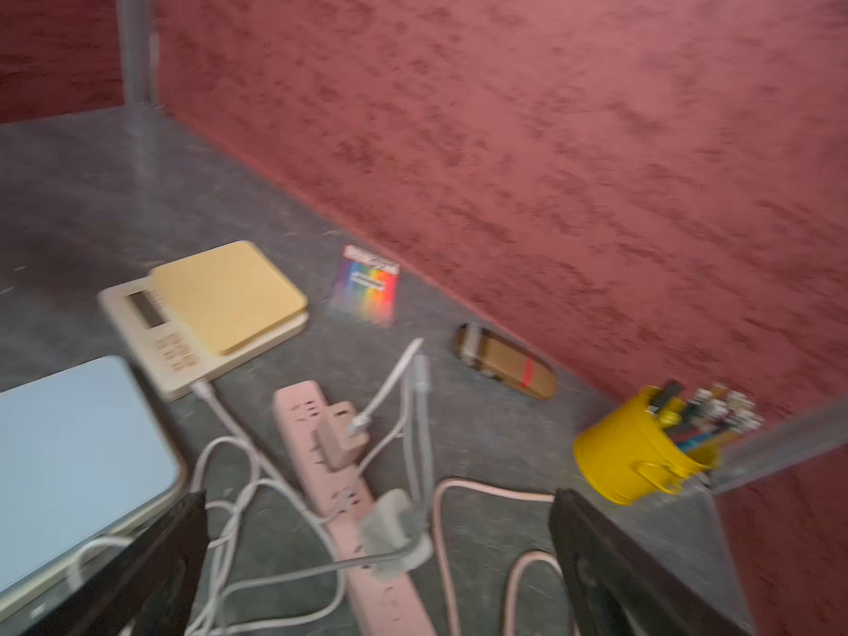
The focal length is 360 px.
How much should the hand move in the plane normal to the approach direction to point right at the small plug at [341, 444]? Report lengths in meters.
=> 0.030 m left and 0.138 m down.
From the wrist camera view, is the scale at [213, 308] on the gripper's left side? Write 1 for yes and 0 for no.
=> 1
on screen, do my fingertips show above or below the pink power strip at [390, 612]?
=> Above.
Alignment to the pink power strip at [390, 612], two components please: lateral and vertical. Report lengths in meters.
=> 0.010 m right and 0.223 m down.
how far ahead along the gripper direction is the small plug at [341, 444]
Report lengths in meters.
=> 0.157 m.
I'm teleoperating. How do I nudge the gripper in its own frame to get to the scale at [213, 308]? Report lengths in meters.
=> 0.176 m left, 0.080 m down and 0.280 m forward.
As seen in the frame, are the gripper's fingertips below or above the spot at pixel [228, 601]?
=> Above.
